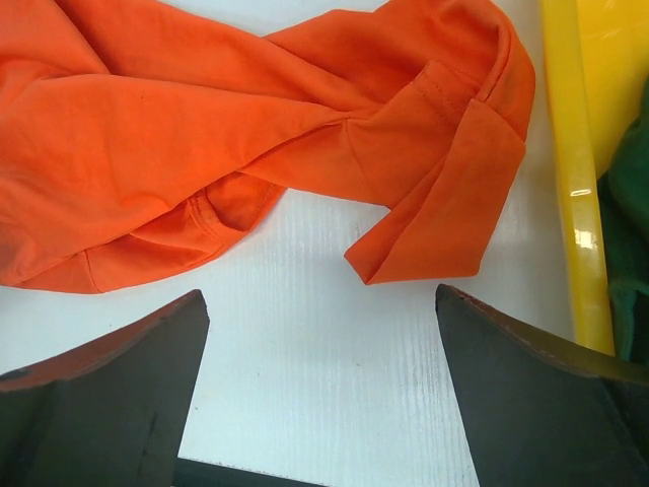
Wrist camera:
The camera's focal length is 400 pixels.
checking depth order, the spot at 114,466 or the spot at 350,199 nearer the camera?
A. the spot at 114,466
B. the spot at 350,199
A. the spot at 114,466
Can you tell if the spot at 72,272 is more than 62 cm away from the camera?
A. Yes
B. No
B. No
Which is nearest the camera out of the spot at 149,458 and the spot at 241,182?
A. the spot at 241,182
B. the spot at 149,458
B. the spot at 149,458
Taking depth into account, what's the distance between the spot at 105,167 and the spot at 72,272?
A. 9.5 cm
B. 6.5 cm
A. 9.5 cm
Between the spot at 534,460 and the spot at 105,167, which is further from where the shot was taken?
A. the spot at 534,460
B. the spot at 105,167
B. the spot at 105,167
